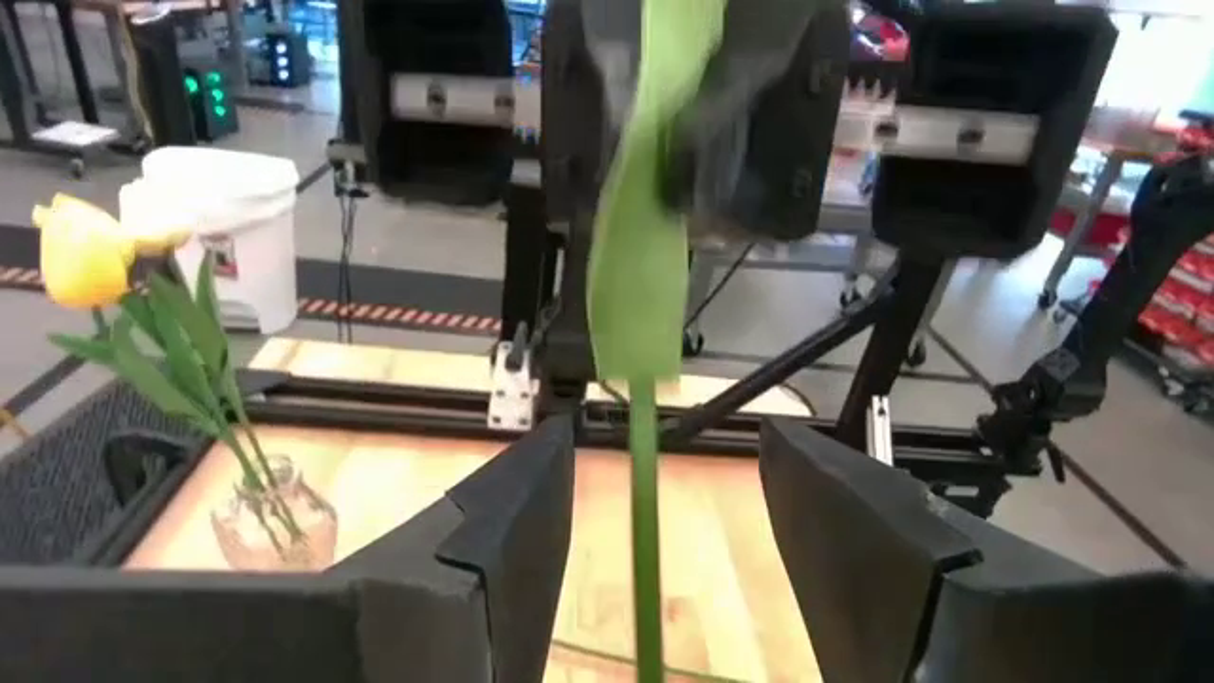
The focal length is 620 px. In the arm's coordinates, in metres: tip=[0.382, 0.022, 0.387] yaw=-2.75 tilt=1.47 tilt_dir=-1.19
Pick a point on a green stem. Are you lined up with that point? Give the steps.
Green stem: pixel (642, 416)
Going straight down, the gripper lands at: (668, 454)
Offset right in the image ≈ -0.006 m
Offset up in the image ≈ 0.001 m
Image right, in the arm's axes = (cos(yaw), sin(yaw)) = (cos(-2.75), sin(-2.75)) = (-0.924, -0.382)
Image up, in the arm's axes = (-sin(yaw), cos(yaw)) = (0.382, -0.924)
Move = offset right × image right + offset up × image up = -0.006 × (-0.924, -0.382) + 0.001 × (0.382, -0.924) = (0.006, 0.001) m
New position = tip + move = (0.382, 0.022) + (0.006, 0.001) = (0.388, 0.023) m
Length of the move = √(0.006² + 0.001²) = 0.006 m
Lined up (within 0.02 m)? 0.006 < 0.02, so yes
